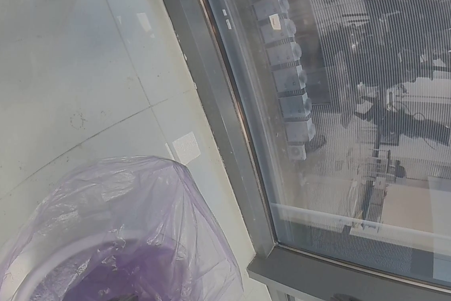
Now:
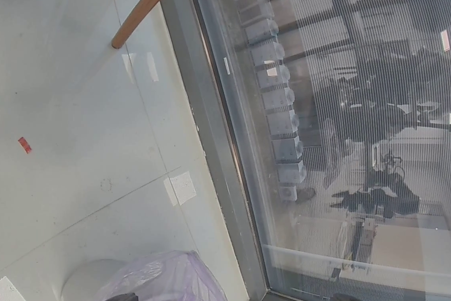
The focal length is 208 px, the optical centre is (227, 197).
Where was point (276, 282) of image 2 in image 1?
[284, 235]
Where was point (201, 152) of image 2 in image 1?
[192, 84]
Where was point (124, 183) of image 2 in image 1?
[99, 118]
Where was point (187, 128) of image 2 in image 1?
[172, 57]
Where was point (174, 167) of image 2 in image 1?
[159, 100]
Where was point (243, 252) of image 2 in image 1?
[246, 200]
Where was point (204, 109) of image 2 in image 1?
[191, 35]
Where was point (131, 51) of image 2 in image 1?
out of view
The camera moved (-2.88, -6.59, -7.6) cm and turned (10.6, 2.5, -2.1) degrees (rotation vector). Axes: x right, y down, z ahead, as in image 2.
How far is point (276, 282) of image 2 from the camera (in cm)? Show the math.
In image 1: (284, 235)
Lens distortion: small
Corrected for the turn = (284, 235) rotated by (-10.6, -2.5, 2.1) degrees = (275, 278)
Parallax in y = 278 - 282 = -4 px, too small to triangulate
Estimated depth ≈ 85.4 cm
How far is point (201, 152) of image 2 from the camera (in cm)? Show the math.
In image 1: (192, 84)
Lens distortion: too large to triangulate
Estimated depth ≈ 62.6 cm
